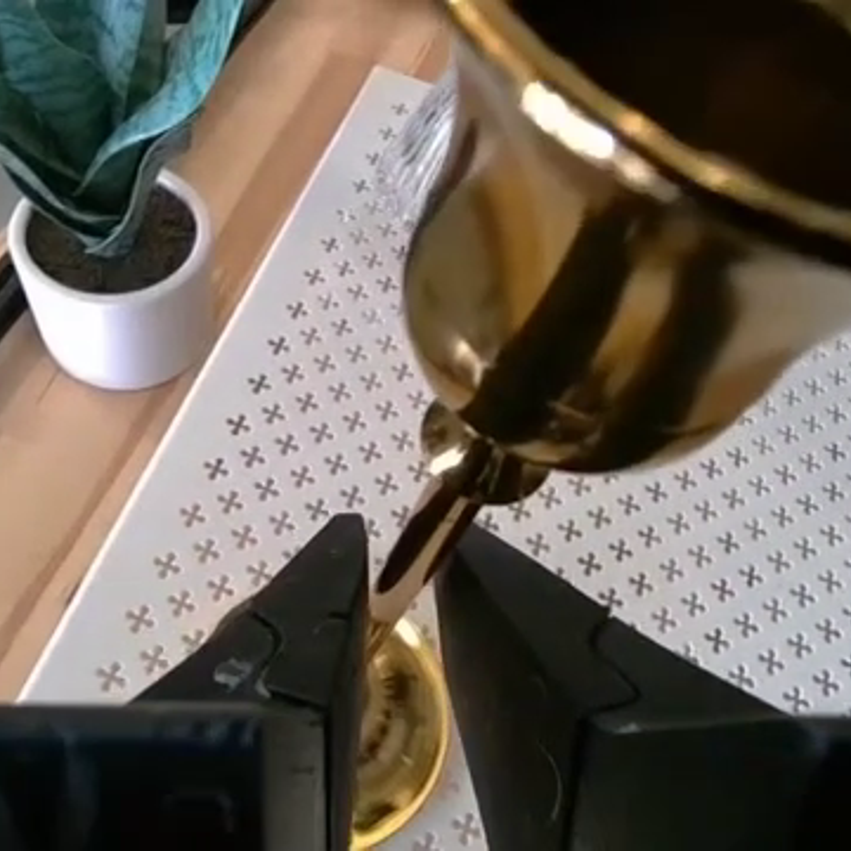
To bring the plant at 69,79 within the gripper's grasp, should the gripper travel toward the camera image's right side? Answer in JSON. Answer: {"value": "no"}
Is it false that the plant at 69,79 sits right of the photo's centre? Answer in JSON. Answer: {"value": "yes"}
